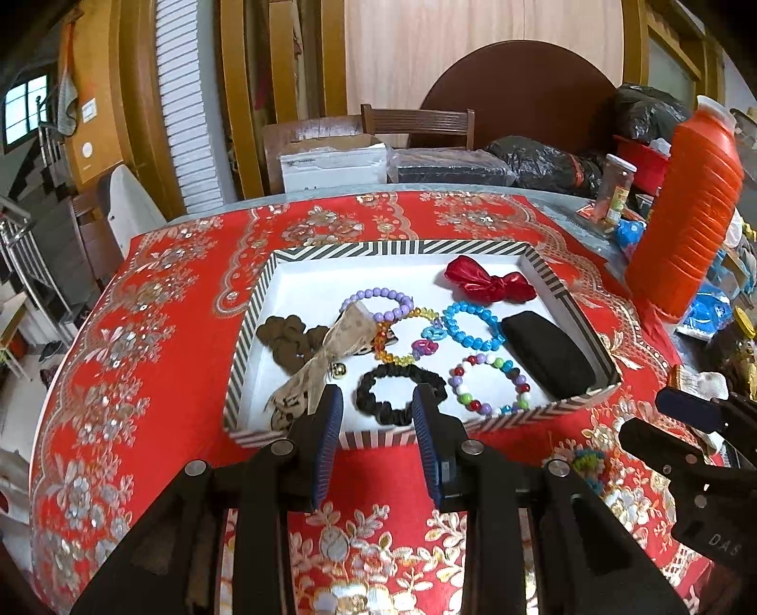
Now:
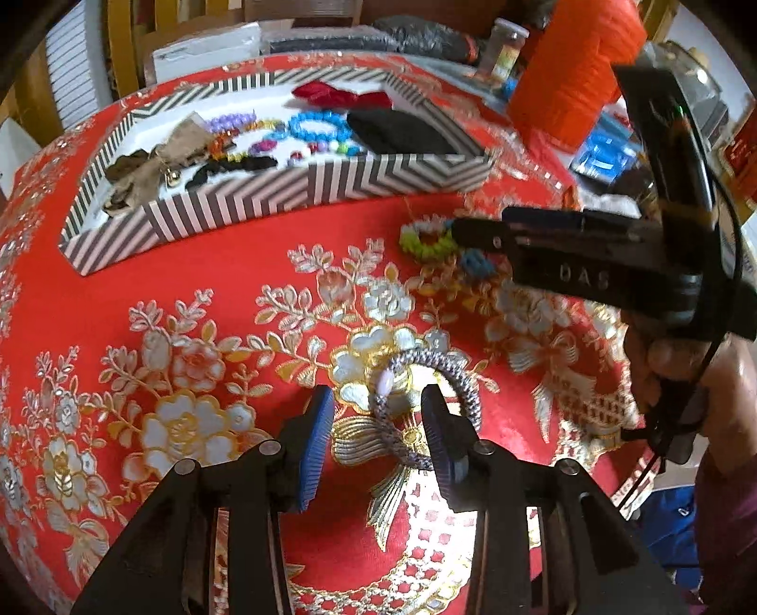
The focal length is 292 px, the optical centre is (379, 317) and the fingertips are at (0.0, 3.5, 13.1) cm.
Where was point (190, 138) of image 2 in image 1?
[356, 330]
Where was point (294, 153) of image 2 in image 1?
[457, 367]
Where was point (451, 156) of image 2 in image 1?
[591, 389]
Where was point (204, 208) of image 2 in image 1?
[387, 440]
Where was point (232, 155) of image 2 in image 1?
[398, 358]
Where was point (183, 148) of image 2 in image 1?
[349, 341]
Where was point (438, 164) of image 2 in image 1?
[580, 399]
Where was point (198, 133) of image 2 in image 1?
[362, 324]
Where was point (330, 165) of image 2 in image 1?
[501, 416]
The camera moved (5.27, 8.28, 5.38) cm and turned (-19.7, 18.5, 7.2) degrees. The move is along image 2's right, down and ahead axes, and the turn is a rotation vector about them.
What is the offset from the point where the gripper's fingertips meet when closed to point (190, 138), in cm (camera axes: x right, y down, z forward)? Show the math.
Same point in image 1: (356, 330)
Lens distortion: too large to triangulate
Depth ≈ 16.4 cm
Right of the camera ≈ -15.1 cm
Down from the camera ≈ -14.4 cm
From the fingertips = (right, down, depth) − fingertips = (-15.1, -14.4, 16.4) − (0.0, 3.5, 13.1) = (-15.1, -17.9, 3.3) cm
Is that point where the fingertips would close? no
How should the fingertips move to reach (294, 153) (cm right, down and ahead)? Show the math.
Same point in image 1: (457, 367)
Lens distortion: too large to triangulate
Depth ≈ 19.7 cm
Right of the camera ≈ -6.7 cm
Down from the camera ≈ -13.0 cm
From the fingertips = (right, down, depth) − fingertips = (-6.7, -13.0, 19.7) − (0.0, 3.5, 13.1) = (-6.7, -16.5, 6.6) cm
Is that point where the fingertips would close? no
